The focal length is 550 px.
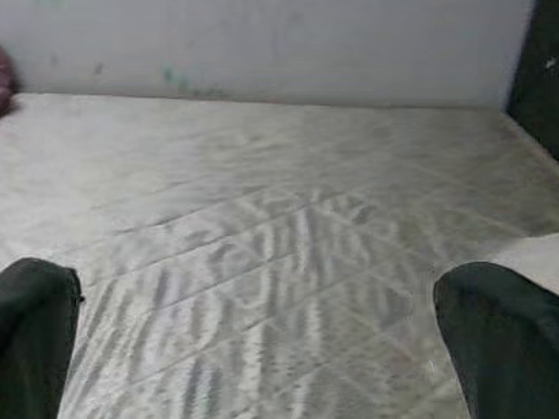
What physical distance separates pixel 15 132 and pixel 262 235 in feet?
2.197

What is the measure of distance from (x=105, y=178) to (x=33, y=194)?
0.132 metres

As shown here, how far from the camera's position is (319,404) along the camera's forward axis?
57.2 cm

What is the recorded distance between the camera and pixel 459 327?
100 mm

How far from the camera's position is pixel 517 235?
0.903 metres

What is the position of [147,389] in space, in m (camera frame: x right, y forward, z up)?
(-0.140, 0.569, -0.192)

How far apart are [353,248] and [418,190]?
242 millimetres

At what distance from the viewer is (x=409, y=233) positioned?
88.7 centimetres

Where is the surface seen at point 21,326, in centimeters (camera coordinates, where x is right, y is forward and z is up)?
(-3.5, 7.0, -1.6)

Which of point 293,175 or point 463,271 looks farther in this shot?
point 293,175

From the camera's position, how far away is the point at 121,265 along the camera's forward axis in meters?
0.763

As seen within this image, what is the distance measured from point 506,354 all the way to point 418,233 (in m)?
0.824

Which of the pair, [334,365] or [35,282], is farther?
[334,365]

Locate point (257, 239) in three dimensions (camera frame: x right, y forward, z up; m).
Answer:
(-0.035, 0.847, -0.046)

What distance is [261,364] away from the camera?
61.6 cm

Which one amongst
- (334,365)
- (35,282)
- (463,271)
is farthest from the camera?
(334,365)

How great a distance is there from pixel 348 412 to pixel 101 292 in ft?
1.150

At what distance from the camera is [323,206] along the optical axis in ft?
3.121

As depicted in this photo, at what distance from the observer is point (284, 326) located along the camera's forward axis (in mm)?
675

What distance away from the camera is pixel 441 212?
3.132 ft

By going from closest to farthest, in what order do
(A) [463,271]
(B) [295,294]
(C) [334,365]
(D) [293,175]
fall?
(A) [463,271] < (C) [334,365] < (B) [295,294] < (D) [293,175]

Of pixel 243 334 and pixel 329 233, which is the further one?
pixel 329 233

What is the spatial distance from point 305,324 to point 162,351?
179 mm
